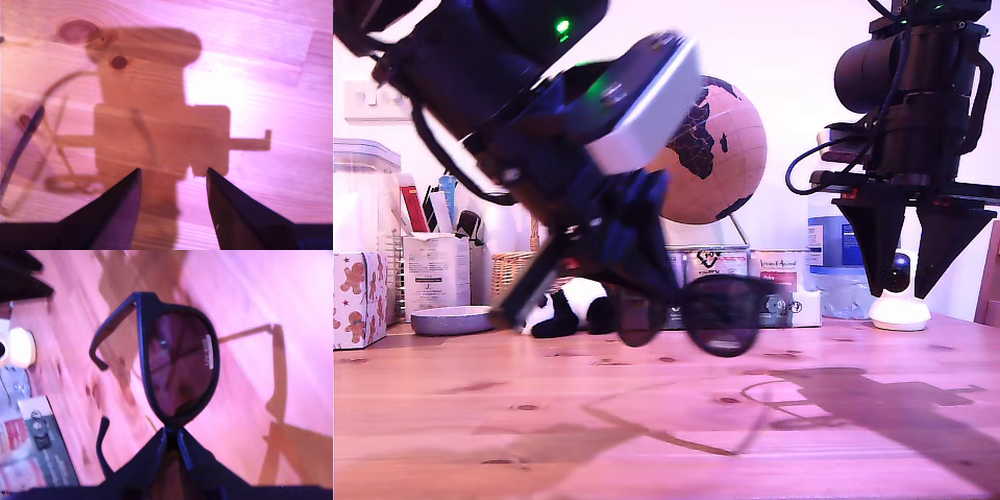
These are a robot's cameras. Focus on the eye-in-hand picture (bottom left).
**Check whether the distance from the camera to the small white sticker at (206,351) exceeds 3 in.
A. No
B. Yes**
B

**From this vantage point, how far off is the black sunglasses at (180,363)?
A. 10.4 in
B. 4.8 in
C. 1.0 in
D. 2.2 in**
B

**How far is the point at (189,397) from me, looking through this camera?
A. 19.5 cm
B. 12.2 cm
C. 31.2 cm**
B

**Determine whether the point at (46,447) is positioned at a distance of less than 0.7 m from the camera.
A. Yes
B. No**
A

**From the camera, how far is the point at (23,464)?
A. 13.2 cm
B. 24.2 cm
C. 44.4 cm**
C

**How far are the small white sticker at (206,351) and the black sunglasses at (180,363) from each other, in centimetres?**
1.4 cm.

